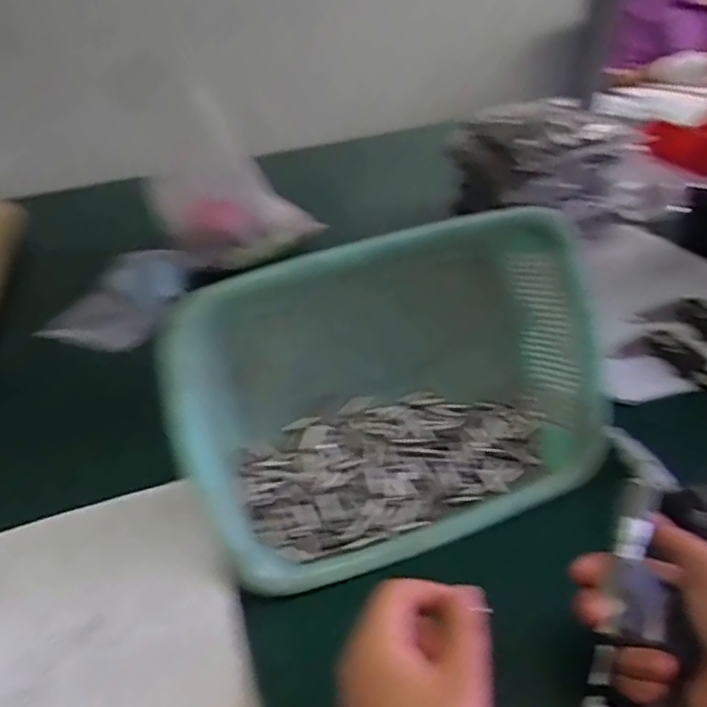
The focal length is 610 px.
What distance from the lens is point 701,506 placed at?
43.4 cm

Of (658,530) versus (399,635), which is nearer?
(399,635)

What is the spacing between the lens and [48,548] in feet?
1.429

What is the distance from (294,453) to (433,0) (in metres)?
0.850

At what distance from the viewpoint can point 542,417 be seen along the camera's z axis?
0.508 metres

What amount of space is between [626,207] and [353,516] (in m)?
0.603

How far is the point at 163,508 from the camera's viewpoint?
1.457 feet

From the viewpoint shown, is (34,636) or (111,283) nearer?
(34,636)

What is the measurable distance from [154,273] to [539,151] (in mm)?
500

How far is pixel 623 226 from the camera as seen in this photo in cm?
81.0

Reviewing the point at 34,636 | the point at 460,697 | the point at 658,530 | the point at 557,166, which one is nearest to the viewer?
the point at 460,697

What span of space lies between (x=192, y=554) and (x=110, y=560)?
6.0 cm

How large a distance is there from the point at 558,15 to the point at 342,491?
2.124 ft

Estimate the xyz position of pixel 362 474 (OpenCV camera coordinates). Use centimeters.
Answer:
(0.7, 9.1, 46.2)

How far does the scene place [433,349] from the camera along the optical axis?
55.6cm

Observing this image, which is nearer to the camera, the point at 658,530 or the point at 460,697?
the point at 460,697

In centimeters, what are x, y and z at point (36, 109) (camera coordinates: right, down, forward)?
(-52.7, -40.5, 101.1)

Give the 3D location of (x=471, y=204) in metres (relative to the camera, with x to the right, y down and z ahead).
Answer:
(0.178, -0.224, 0.918)

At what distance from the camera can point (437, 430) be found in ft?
1.602

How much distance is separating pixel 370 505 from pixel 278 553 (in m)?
0.077

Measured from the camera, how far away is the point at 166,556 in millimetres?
422

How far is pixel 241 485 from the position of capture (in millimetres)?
451

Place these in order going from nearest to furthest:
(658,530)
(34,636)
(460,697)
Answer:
(460,697) < (658,530) < (34,636)
